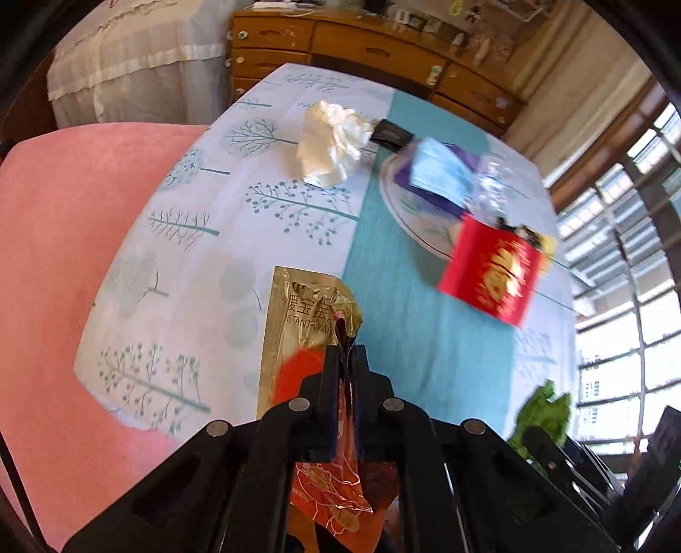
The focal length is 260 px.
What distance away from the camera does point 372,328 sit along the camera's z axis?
231 millimetres

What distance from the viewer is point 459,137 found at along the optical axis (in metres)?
0.395

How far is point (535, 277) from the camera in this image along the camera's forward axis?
232 mm

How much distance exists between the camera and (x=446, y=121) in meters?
0.409

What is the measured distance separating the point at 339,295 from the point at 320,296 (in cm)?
1.0

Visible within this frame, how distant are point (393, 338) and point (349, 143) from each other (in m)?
0.203

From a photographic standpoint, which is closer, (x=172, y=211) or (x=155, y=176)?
(x=172, y=211)

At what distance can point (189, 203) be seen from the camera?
238 mm

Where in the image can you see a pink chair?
[55, 255]

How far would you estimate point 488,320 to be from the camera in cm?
26.2

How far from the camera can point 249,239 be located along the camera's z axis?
237 mm

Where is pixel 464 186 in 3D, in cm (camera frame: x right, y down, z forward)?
(14.7, -11.8, 26.7)

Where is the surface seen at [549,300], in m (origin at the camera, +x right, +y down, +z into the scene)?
(0.317, 0.020, 0.301)

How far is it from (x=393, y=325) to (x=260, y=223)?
0.160 metres

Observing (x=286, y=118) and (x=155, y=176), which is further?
(x=155, y=176)

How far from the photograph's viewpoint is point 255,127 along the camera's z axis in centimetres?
29.7

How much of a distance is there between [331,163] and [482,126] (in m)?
0.943
